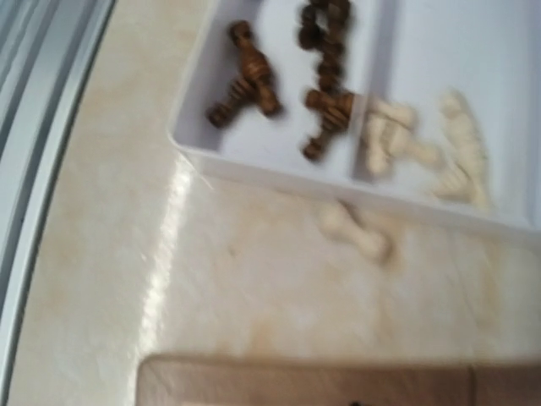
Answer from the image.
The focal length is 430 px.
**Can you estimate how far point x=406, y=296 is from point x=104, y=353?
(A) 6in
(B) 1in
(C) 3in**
A

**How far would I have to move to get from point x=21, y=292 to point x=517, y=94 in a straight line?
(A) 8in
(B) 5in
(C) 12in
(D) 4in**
C

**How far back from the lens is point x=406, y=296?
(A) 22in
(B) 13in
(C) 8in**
C

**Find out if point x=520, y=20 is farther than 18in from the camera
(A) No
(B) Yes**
A

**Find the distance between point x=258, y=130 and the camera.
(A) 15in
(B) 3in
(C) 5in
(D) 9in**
D

